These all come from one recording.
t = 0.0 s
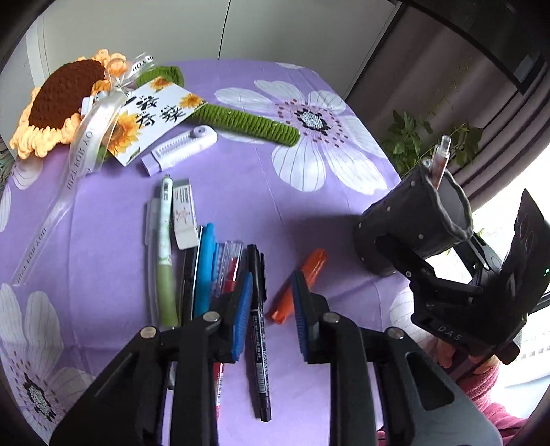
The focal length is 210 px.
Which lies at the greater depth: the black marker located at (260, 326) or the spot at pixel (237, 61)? spot at pixel (237, 61)
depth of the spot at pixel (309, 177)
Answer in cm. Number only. 21.5
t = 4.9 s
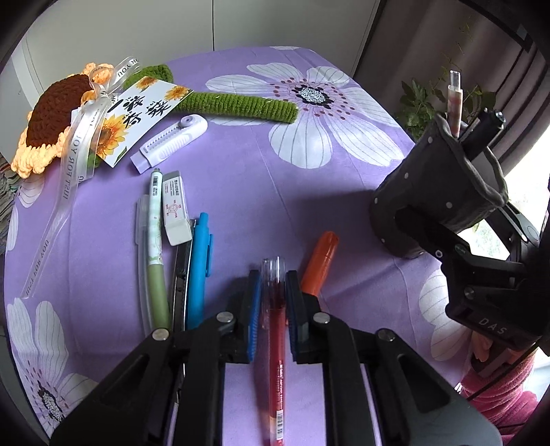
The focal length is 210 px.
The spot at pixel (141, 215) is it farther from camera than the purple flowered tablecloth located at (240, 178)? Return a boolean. false
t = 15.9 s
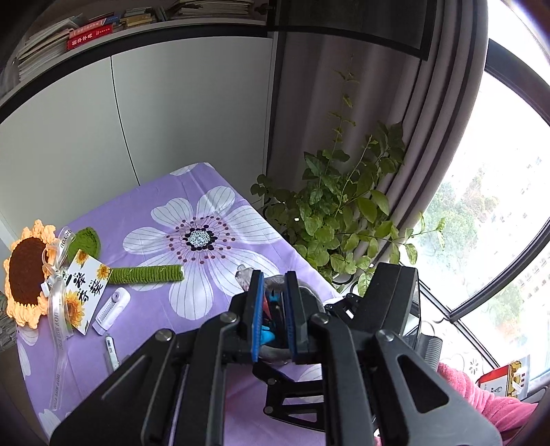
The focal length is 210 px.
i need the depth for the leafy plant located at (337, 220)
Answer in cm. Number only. 58.4
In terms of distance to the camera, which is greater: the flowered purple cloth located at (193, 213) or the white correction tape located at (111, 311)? flowered purple cloth
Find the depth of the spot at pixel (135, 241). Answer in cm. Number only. 29.5
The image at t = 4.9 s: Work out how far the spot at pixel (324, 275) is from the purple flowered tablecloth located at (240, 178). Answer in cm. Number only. 9.7
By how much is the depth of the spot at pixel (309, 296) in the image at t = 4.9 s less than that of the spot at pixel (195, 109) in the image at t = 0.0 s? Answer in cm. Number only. 8.2
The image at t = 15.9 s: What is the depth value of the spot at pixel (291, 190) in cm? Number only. 96.5
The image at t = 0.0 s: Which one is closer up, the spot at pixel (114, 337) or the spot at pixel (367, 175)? spot at pixel (114, 337)
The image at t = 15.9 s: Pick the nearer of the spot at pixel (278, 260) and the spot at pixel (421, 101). spot at pixel (278, 260)
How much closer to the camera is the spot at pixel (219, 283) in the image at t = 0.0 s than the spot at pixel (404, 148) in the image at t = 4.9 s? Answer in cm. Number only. 7.0
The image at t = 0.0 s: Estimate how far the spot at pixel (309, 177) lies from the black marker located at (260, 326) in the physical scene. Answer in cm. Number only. 15.2
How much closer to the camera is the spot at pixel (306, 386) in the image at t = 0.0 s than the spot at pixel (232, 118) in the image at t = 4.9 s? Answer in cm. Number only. 7.0
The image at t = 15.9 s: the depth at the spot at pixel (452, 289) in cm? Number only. 82.3
